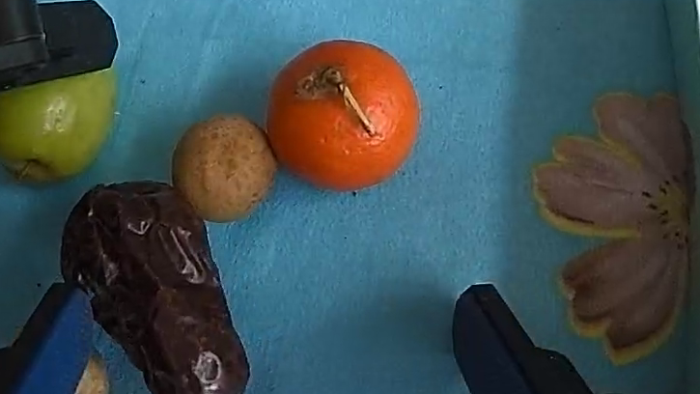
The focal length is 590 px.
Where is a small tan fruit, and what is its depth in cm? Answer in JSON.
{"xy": [223, 167], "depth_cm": 13.4}
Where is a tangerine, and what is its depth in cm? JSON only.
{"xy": [344, 114], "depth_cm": 12.5}
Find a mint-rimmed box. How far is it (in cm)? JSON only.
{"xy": [686, 15], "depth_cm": 12.3}
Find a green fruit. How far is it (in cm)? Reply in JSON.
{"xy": [49, 122], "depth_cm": 14.5}
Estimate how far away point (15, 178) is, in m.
0.155
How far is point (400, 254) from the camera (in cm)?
13.1
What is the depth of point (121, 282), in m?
0.121
